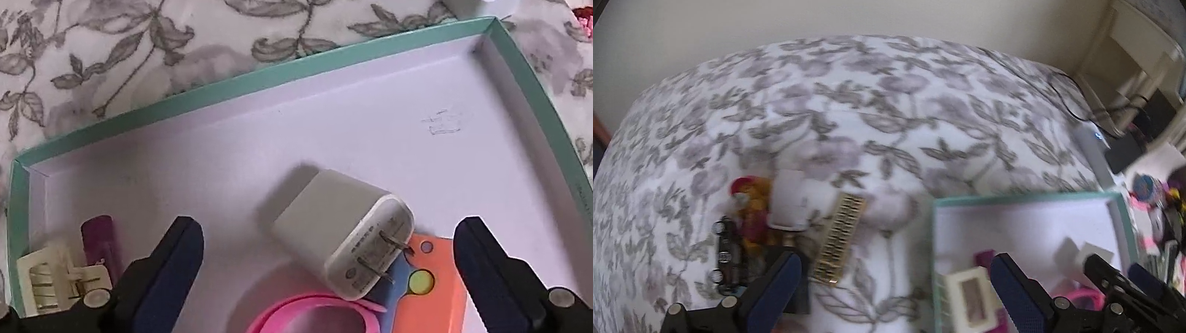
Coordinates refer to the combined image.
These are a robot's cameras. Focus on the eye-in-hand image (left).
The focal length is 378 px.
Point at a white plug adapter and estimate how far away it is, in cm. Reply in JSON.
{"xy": [346, 240], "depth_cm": 12.6}
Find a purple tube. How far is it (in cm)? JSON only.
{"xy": [103, 240], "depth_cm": 16.2}
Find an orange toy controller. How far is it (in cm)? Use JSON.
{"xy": [429, 320], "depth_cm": 13.3}
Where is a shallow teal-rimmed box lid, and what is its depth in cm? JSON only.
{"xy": [538, 95], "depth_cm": 17.2}
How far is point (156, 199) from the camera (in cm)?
18.0
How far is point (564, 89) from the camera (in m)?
0.20
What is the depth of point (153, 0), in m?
0.24
